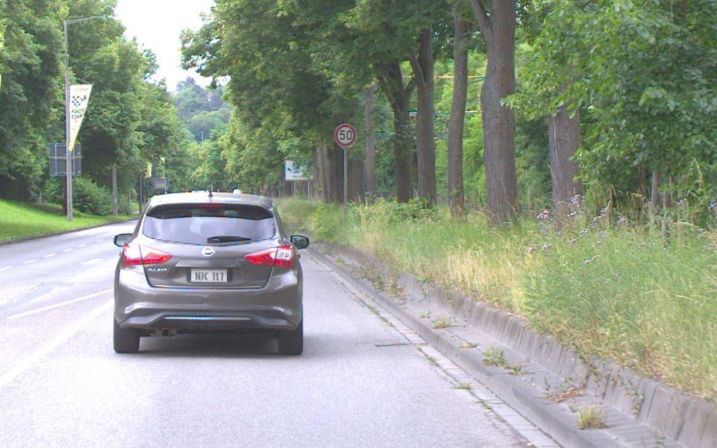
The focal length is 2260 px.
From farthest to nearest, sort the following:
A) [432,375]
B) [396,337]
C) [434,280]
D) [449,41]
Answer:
[449,41] → [434,280] → [396,337] → [432,375]

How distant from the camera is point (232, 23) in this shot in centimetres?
6450

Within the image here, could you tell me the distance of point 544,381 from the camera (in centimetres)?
1697

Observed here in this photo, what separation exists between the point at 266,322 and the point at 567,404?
5.20m

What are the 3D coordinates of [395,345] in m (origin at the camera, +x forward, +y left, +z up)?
(23.38, -0.38, -1.25)

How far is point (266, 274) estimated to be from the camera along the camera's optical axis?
65.4ft

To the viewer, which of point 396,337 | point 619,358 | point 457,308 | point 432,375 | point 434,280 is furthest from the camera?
point 434,280

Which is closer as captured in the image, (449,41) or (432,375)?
(432,375)

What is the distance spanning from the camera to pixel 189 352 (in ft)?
70.3

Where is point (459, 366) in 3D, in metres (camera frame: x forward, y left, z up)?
(20.18, -0.91, -1.26)

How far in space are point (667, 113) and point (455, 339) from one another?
10.2 feet

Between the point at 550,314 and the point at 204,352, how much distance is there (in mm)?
3845

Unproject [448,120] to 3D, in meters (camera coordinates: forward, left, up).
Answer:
(54.66, -2.18, 2.49)

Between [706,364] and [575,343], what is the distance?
14.0 ft

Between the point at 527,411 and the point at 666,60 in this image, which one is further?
the point at 666,60

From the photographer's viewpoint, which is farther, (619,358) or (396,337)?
(396,337)

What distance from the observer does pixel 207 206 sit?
20.2 meters

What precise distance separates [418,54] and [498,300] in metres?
29.3

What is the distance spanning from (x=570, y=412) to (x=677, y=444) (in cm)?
241

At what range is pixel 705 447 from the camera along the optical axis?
11.9 metres

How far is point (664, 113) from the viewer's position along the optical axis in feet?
74.4

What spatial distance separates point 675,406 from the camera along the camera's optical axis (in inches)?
511

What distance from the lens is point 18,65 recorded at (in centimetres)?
6930
